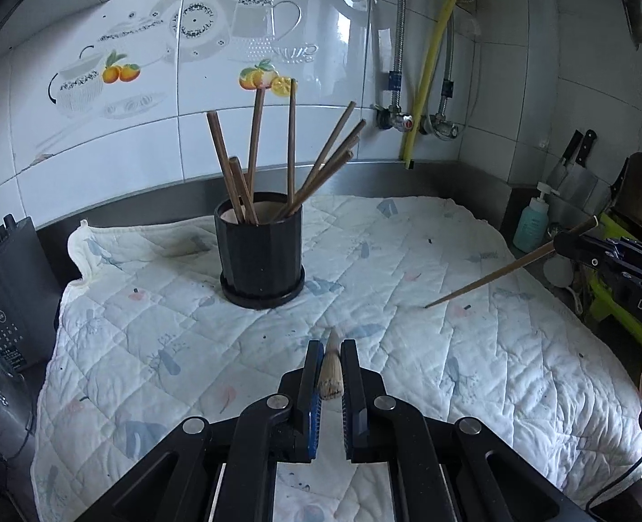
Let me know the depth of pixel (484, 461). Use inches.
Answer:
Pixel (484, 461) lies at roughly 1.8 in from the camera.
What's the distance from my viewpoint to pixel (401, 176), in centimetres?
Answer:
Seen from the camera, pixel (401, 176) lies at a depth of 57.1 cm.
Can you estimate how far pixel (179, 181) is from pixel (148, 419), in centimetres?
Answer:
Straight-line distance, pixel (148, 419) to pixel (179, 181): 35.0 cm.
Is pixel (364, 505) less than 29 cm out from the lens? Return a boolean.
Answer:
True
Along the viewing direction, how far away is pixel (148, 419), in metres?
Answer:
The distance between the lens and pixel (148, 419) is 0.188 m.
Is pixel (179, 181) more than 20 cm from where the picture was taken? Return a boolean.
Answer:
True
